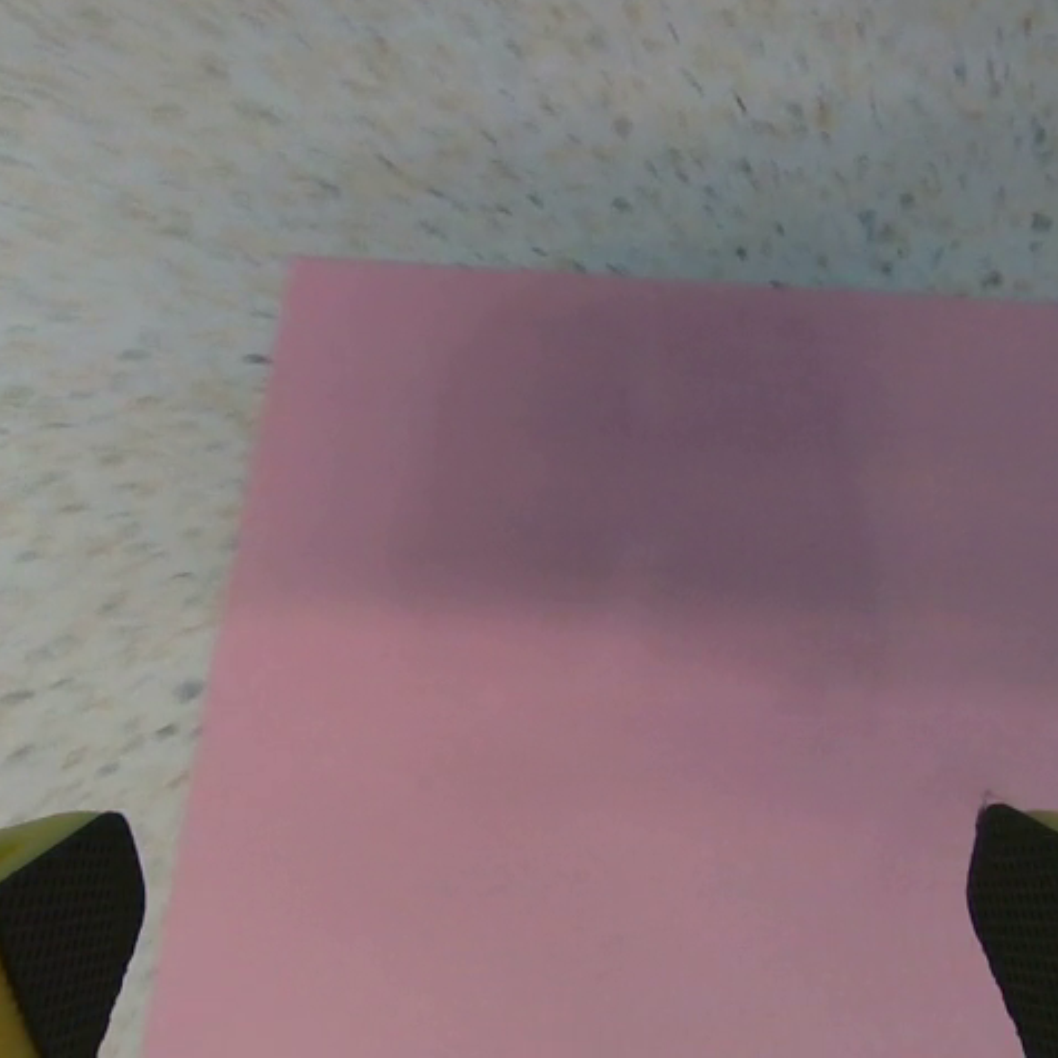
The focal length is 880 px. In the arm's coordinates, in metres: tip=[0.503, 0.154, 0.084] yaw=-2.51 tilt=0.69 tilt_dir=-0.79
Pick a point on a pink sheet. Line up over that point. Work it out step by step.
Pink sheet: at (662, 606)
Where the gripper would land: (604, 804)
Gap right in the picture ≈ 0.012 m
Gap up in the picture ≈ 0.036 m
Picture right, in the arm's axes = (cos(yaw), sin(yaw)) = (cos(-2.51), sin(-2.51)) = (-0.807, -0.590)
Picture up, in the arm's axes = (-sin(yaw), cos(yaw)) = (0.590, -0.807)
Move = gap right × picture right + gap up × picture up = 0.012 × (-0.807, -0.590) + 0.036 × (0.590, -0.807) = (0.012, -0.036) m
Goal = tip + move = (0.503, 0.154) + (0.012, -0.036) = (0.515, 0.118) m
Distance to move = √(0.012² + (-0.036)²) = 0.038 m
Lined up before the move (within 0.02 m)? 0.038 ≥ 0.02, so no
